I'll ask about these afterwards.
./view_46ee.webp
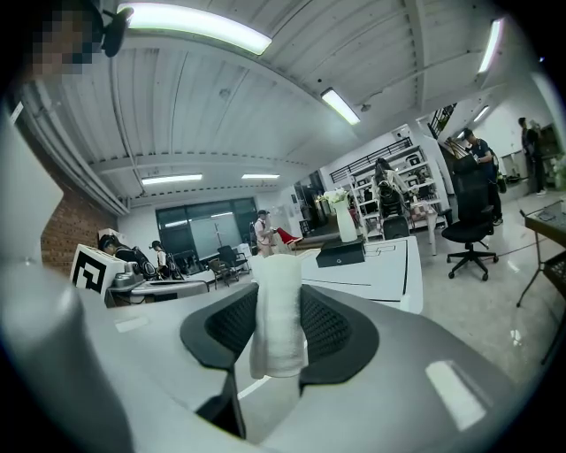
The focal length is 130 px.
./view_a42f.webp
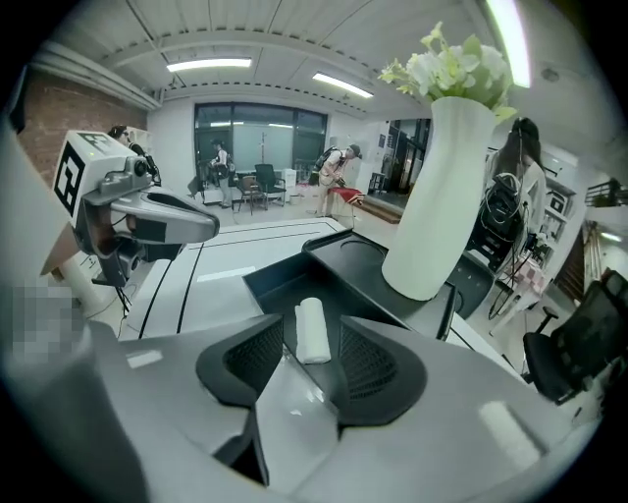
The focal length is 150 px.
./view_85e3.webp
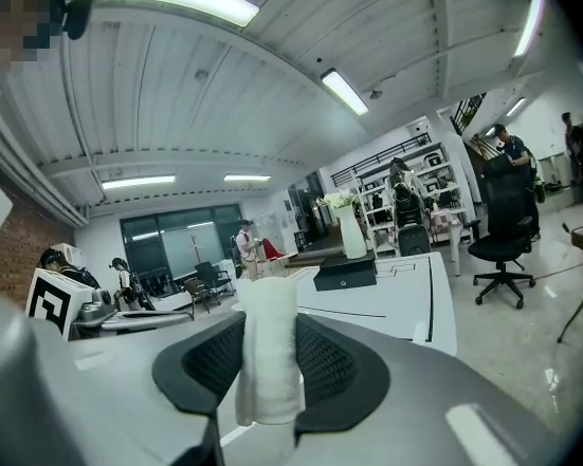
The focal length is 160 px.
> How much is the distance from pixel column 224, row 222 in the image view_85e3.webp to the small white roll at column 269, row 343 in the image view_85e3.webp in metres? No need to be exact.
5.0
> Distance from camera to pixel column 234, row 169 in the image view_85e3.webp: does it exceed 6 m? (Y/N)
N
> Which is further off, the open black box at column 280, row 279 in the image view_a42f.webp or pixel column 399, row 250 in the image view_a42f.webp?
open black box at column 280, row 279 in the image view_a42f.webp
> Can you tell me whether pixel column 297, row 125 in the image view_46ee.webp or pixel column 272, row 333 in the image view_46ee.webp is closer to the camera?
pixel column 272, row 333 in the image view_46ee.webp
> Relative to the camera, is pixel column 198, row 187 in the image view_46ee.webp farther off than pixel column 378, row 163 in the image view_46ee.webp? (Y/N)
Y
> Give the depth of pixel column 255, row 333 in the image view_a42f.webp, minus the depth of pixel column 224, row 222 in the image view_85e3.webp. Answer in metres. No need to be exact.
-4.6
